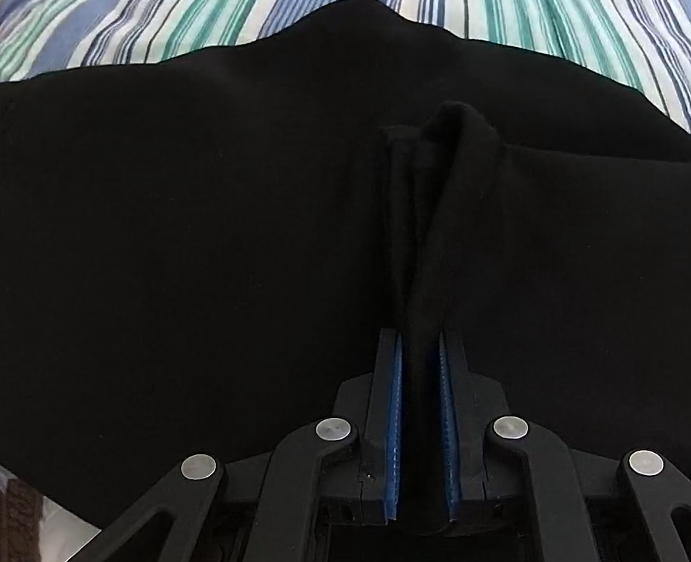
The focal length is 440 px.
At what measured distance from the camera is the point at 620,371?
0.397 feet

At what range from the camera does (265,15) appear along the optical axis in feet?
0.813

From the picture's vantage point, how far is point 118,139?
0.552ft

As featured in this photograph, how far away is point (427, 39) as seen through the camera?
0.179m

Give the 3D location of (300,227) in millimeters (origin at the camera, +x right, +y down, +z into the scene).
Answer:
(-16, -18, 154)

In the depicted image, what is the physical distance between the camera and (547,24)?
228 mm

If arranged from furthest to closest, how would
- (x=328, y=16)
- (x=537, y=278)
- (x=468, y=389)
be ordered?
(x=328, y=16) > (x=537, y=278) > (x=468, y=389)

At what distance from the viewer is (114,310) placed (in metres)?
0.147

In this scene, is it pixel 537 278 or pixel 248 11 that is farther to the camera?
pixel 248 11

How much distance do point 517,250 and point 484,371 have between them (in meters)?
0.042

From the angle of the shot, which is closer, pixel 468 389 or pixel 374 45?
pixel 468 389

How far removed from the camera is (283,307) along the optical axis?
0.474 ft

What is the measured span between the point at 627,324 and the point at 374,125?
0.123 m

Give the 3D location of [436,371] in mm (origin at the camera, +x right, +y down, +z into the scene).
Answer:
(24, 24, 115)

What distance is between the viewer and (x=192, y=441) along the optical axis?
13.3 centimetres

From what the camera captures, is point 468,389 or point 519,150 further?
point 519,150

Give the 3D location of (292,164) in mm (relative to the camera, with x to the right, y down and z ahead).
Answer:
(-21, -44, 163)

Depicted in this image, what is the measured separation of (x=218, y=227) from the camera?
0.155 m

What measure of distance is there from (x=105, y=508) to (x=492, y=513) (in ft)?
0.421

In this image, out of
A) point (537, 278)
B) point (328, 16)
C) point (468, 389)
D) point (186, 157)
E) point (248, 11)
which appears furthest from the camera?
point (248, 11)

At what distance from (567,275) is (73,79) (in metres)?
0.246

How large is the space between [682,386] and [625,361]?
2.6 centimetres

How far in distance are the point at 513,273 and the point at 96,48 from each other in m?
0.319
